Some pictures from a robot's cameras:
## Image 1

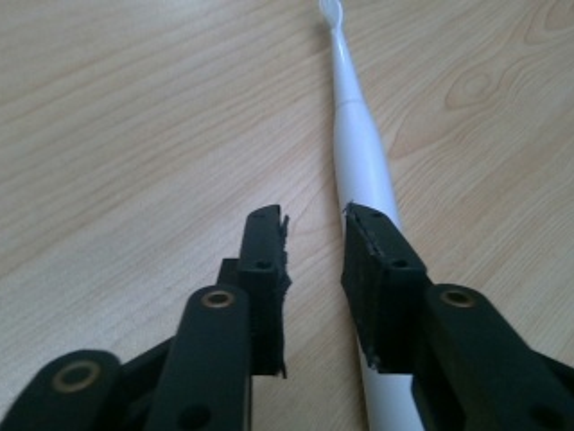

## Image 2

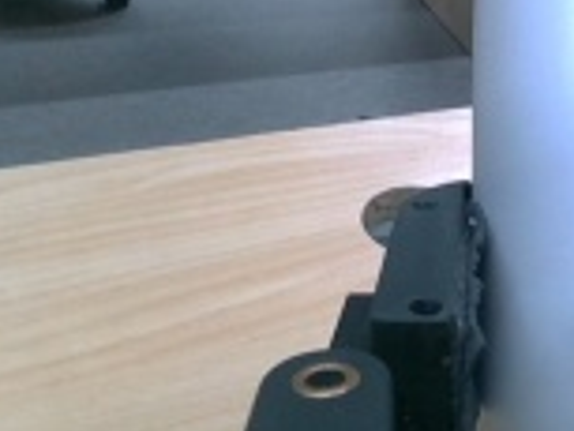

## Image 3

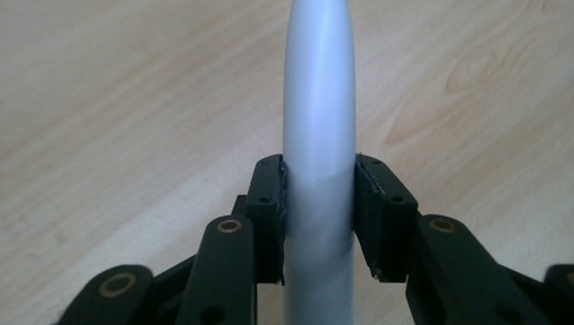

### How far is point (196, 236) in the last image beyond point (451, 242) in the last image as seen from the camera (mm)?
107

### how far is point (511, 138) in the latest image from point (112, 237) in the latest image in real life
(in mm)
256

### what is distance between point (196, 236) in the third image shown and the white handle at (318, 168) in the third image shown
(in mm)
110

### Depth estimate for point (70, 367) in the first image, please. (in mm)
59

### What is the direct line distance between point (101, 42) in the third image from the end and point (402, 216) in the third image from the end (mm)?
182

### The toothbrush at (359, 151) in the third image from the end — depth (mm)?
180

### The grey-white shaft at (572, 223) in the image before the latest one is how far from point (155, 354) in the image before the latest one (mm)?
244

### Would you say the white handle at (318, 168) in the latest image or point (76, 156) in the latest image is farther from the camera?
point (76, 156) in the latest image

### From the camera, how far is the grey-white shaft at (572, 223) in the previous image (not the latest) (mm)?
86

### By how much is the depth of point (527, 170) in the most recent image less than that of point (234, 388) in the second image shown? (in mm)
112

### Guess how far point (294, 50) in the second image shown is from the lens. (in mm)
1767

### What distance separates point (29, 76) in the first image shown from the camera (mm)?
187

